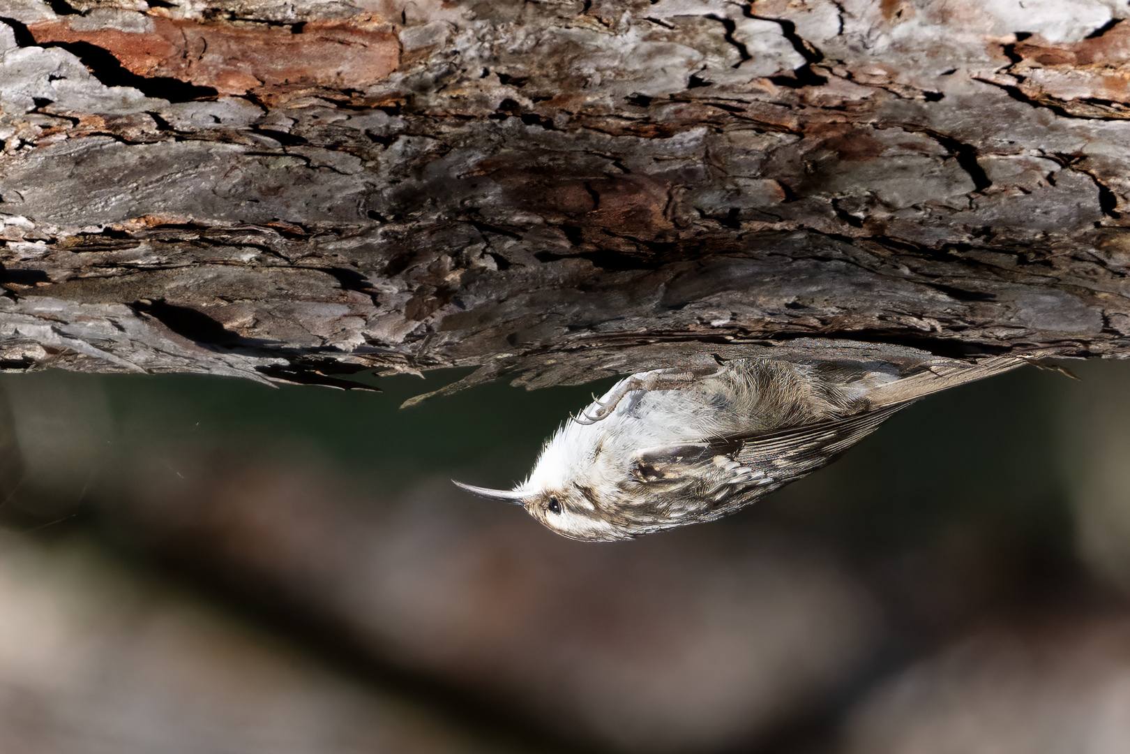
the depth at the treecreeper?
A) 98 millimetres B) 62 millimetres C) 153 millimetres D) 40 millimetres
C
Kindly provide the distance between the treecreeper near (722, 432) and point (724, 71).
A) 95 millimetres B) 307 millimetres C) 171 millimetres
A
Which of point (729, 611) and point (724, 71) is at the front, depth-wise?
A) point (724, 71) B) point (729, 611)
A
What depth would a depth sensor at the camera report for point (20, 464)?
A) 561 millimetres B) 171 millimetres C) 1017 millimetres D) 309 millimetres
B
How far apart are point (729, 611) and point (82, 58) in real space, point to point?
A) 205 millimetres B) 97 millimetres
A
